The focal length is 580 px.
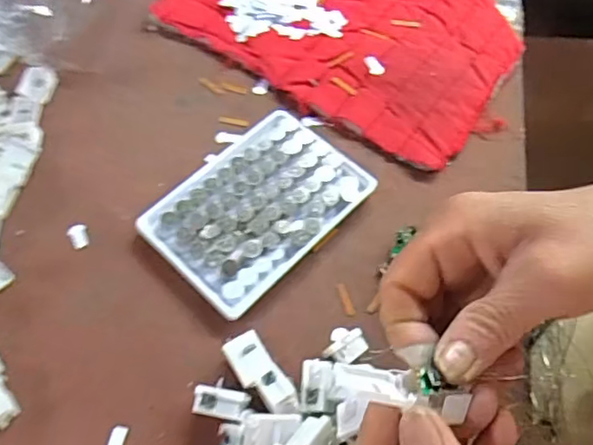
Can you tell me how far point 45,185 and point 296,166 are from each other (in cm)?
17.3

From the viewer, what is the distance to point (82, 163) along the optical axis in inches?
16.48

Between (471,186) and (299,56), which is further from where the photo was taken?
(299,56)

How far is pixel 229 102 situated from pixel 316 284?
162 mm

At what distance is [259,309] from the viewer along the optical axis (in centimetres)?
35.6

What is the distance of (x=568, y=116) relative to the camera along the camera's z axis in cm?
83.0

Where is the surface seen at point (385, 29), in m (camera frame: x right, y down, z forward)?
(0.074, -0.159, 0.469)

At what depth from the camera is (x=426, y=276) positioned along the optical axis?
23.7cm

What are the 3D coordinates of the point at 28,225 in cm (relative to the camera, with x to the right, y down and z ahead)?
(-17.7, 0.2, 39.9)

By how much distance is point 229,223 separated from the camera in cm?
37.6

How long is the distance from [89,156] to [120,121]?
0.035 metres

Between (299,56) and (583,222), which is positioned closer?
(583,222)

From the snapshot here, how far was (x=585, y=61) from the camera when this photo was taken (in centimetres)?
76.7

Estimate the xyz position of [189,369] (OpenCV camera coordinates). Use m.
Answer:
(-0.060, 0.083, 0.343)

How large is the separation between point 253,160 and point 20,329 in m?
0.175

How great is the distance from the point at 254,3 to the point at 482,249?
1.092 feet

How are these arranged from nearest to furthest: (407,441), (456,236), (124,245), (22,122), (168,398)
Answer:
(407,441) → (456,236) → (168,398) → (124,245) → (22,122)

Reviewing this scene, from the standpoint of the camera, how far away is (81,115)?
0.438 metres

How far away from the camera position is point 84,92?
1.472ft

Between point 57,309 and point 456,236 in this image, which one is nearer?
point 456,236

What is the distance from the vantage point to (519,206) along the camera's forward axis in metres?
0.230

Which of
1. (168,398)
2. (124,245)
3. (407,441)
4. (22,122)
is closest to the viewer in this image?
(407,441)

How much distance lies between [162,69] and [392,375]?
32.9cm
